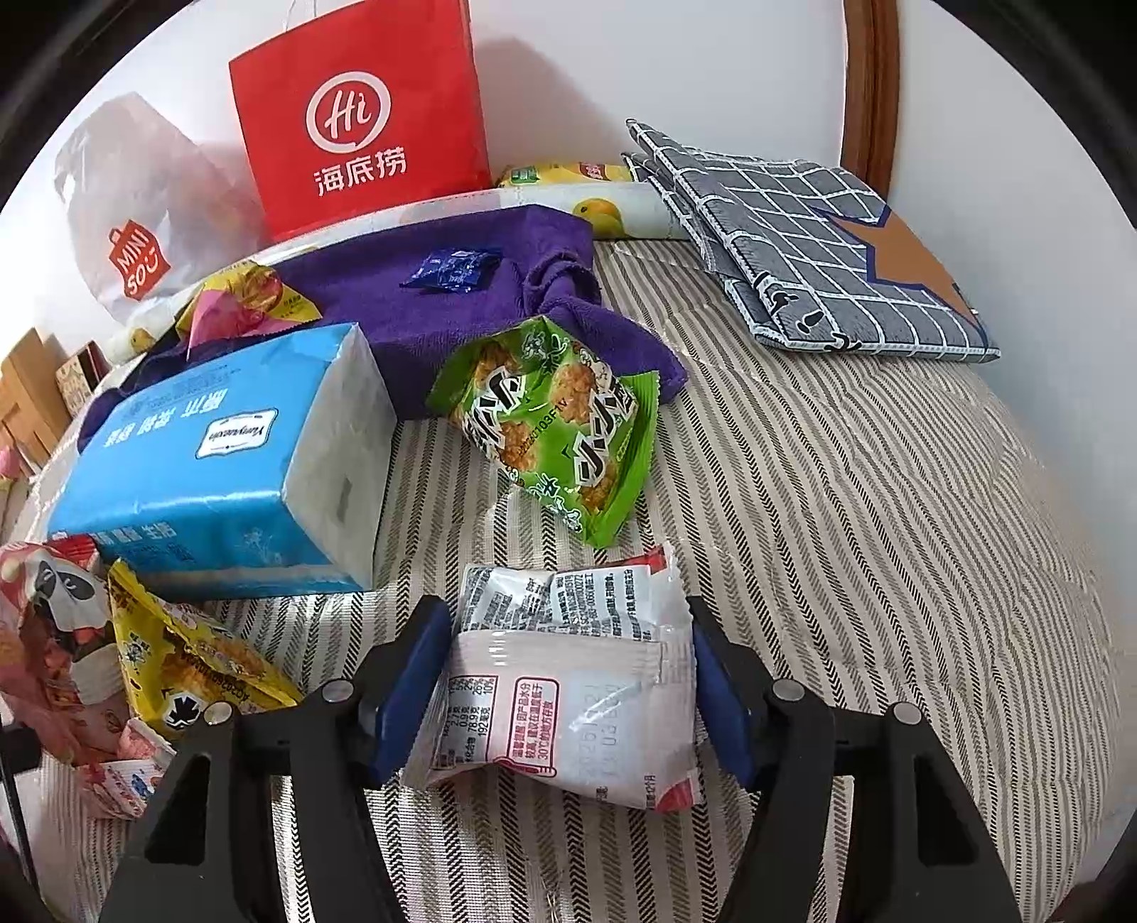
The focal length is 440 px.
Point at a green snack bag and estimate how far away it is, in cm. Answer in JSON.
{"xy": [555, 427], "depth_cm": 12.9}
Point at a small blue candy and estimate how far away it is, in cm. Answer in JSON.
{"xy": [455, 268], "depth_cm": 25.3}
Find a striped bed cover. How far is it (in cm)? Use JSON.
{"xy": [889, 533], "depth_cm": 13.5}
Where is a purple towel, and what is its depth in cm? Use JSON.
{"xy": [441, 306], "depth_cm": 24.6}
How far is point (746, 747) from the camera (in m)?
0.063
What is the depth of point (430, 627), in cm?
9.7
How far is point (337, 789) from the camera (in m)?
0.048
